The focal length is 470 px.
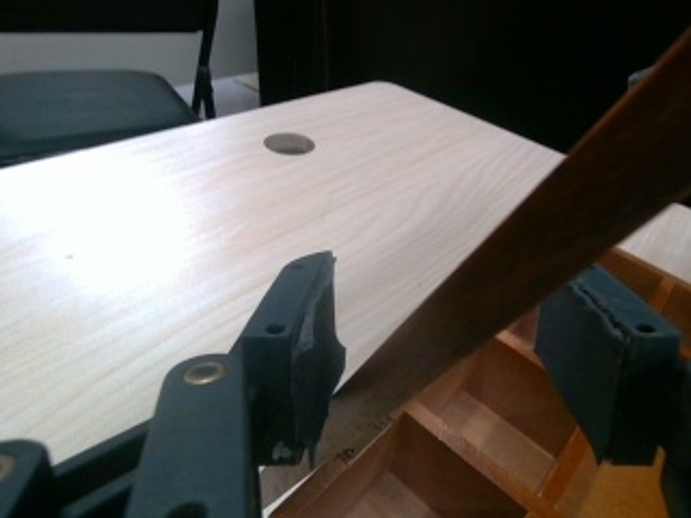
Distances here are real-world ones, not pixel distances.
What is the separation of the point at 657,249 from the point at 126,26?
947 millimetres

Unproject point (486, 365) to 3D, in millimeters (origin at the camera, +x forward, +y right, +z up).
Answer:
(236, 73, -55)

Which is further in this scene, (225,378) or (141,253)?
(141,253)

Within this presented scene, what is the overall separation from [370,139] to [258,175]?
14.6cm

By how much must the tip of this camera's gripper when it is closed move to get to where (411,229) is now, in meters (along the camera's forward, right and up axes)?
(0.265, 0.033, 0.031)

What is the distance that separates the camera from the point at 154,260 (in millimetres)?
320

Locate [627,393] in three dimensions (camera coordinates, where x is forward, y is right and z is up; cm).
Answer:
(6.8, 4.3, -2.1)

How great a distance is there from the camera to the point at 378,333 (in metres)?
0.28

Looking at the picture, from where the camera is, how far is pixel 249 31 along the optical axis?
2.06 m

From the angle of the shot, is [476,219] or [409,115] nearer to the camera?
[476,219]

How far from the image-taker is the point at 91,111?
3.355ft

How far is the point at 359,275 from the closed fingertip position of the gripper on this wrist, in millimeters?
214

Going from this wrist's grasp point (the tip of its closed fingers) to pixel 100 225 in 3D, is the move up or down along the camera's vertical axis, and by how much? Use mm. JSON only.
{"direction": "up", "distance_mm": 31}

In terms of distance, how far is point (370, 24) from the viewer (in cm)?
119.1

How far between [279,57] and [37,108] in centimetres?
72.8

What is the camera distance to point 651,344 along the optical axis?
0.214ft

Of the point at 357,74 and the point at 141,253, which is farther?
the point at 357,74

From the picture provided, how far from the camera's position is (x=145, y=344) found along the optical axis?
0.27 meters

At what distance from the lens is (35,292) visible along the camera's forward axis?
0.29 m

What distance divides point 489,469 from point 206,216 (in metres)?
0.27

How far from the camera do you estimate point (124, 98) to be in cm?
109.4

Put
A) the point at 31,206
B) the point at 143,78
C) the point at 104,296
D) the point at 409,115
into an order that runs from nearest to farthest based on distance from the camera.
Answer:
the point at 104,296 → the point at 31,206 → the point at 409,115 → the point at 143,78

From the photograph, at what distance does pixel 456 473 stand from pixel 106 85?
4.032ft

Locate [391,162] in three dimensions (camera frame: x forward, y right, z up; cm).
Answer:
(46.5, 4.7, 9.5)

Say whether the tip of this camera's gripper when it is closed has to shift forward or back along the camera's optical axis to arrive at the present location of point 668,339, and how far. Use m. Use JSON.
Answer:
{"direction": "back", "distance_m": 0.047}

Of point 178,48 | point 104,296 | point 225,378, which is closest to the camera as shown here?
point 225,378

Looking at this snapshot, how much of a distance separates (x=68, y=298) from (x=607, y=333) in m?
0.29
